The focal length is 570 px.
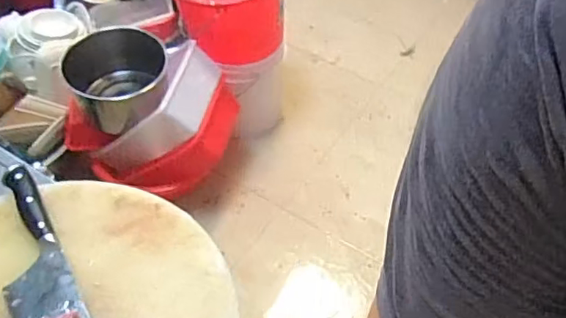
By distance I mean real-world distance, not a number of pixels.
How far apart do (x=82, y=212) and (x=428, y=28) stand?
1.763m

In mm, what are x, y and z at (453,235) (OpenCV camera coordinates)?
(73, 33, 239)

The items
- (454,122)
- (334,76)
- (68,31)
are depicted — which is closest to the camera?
(454,122)

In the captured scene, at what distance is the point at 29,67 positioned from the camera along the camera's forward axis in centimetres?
153.6

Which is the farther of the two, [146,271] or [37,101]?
[37,101]

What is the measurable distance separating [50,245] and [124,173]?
955 mm

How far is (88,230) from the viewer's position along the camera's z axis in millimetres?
639

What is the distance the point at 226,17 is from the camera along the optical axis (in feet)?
4.667

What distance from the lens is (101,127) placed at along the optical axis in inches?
59.08

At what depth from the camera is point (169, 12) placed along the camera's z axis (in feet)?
5.808

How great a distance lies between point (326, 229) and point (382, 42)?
80.9 cm

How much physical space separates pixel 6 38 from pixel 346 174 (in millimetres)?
1028

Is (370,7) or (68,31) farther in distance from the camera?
(370,7)

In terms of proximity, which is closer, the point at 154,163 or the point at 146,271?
the point at 146,271

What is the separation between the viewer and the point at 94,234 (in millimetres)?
636

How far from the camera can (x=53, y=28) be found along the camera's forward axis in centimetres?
161.2

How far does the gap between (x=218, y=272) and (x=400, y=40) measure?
1655 millimetres

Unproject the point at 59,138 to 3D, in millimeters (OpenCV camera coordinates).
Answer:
(-579, -50, 1488)

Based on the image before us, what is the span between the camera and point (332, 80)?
189.6cm

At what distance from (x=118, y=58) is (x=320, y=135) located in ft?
2.073

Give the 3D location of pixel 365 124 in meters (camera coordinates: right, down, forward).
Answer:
(0.264, -0.109, 1.823)

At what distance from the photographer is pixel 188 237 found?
632mm

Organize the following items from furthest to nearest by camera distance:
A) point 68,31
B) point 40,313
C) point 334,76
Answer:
1. point 334,76
2. point 68,31
3. point 40,313
